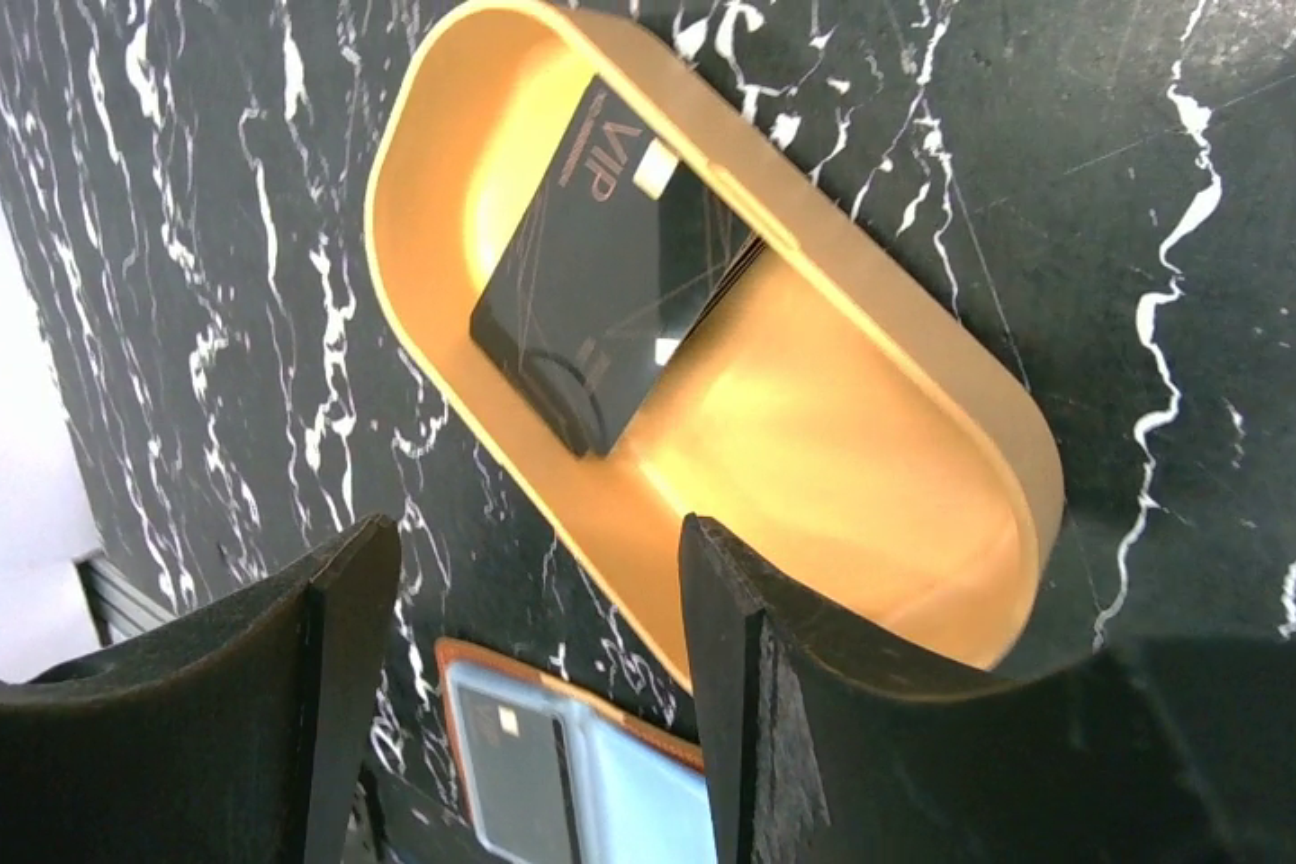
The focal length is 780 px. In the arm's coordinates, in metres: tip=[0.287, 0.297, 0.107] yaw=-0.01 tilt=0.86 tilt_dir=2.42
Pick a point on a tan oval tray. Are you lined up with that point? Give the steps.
Tan oval tray: at (836, 427)
Going straight down, the gripper lands at: (749, 421)
Offset right in the picture: about 0.024 m
Offset up in the picture: about 0.003 m
Picture right, in the arm's axes = (cos(yaw), sin(yaw)) = (cos(-0.01), sin(-0.01)) = (1.000, -0.010)
Picture up, in the arm's axes = (-sin(yaw), cos(yaw)) = (0.010, 1.000)
Move = offset right * picture right + offset up * picture up = 0.024 * (1.000, -0.010) + 0.003 * (0.010, 1.000) = (0.024, 0.003) m
New position = tip + move = (0.287, 0.297) + (0.024, 0.003) = (0.311, 0.300) m
Distance to move = sqrt(0.024^2 + 0.003^2) = 0.024 m
Lined up (within 0.02 m)? 0.024 >= 0.02, so no
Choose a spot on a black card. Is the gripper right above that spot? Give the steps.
Black card: at (629, 251)
Going straight down, the gripper lands at: (749, 421)
Offset right in the picture: about -0.023 m
Offset up in the picture: about 0.045 m
Picture right, in the arm's axes = (cos(yaw), sin(yaw)) = (cos(-0.01), sin(-0.01)) = (1.000, -0.010)
Picture up, in the arm's axes = (-sin(yaw), cos(yaw)) = (0.010, 1.000)
Move = offset right * picture right + offset up * picture up = -0.023 * (1.000, -0.010) + 0.045 * (0.010, 1.000) = (-0.023, 0.045) m
New position = tip + move = (0.287, 0.297) + (-0.023, 0.045) = (0.264, 0.342) m
Distance to move = sqrt((-0.023)^2 + 0.045^2) = 0.051 m
Lined up (within 0.02 m)? 0.051 >= 0.02, so no
